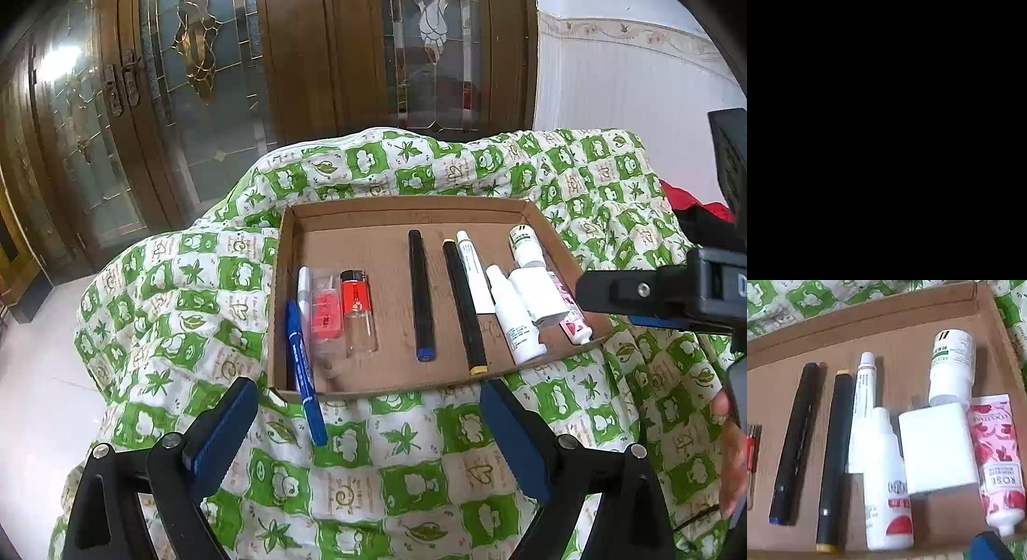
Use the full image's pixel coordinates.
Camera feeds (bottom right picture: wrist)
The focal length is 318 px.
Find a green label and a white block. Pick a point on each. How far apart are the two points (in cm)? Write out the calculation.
Green label: at (950, 369), depth ≈ 20.6 cm
White block: at (937, 452), depth ≈ 19.2 cm
Gap in the image plane ≈ 5.8 cm
Depth gap = 20.6 - 19.2 = 1.4 cm
Total distance = sqrt(gap in the image plane^2 + depth gap^2) = sqrt(5.8^2 + 1.4^2) = 6.0 cm
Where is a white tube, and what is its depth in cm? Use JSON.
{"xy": [862, 400], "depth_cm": 24.6}
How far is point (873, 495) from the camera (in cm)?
19.4
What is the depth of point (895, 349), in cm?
27.1
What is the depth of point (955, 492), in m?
0.20
